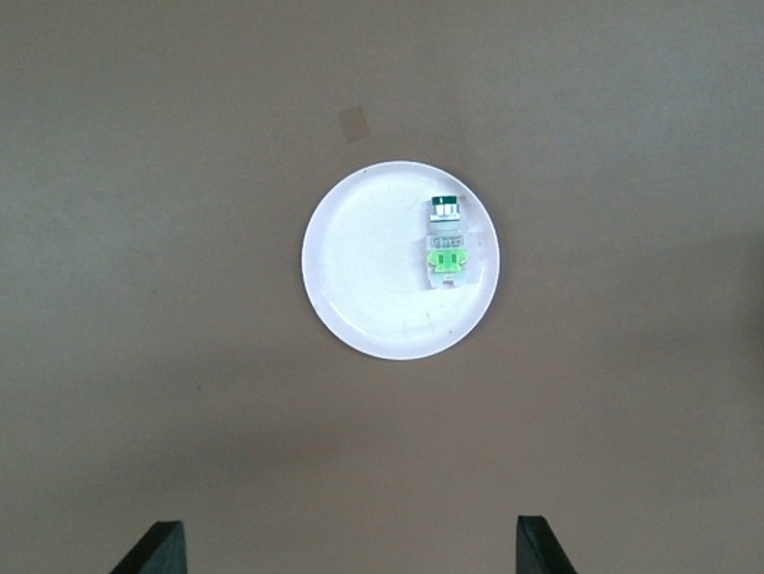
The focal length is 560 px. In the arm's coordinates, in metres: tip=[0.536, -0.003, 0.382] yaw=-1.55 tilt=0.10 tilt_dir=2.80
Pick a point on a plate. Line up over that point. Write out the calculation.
Plate: at (364, 246)
Going straight down, the gripper lands at: (393, 310)
Gap right in the picture ≈ -0.027 m
Gap up in the picture ≈ 0.063 m
Picture right, in the arm's axes = (cos(yaw), sin(yaw)) = (cos(-1.55), sin(-1.55)) = (0.021, -1.000)
Picture up, in the arm's axes = (-sin(yaw), cos(yaw)) = (1.000, 0.021)
Move = gap right * picture right + gap up * picture up = -0.027 * (0.021, -1.000) + 0.063 * (1.000, 0.021) = (0.062, 0.028) m
Target = tip + move = (0.536, -0.003) + (0.062, 0.028) = (0.598, 0.025) m
Distance to move = sqrt(0.062^2 + 0.028^2) = 0.068 m
Lined up before the move (within 0.02 m)? 0.068 >= 0.02, so no
